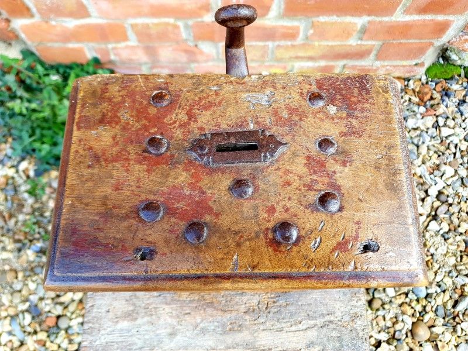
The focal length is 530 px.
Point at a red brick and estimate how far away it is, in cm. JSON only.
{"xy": [74, 32], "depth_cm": 108.9}
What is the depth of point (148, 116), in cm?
81.8
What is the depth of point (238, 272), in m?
0.738
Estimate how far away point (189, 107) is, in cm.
82.5
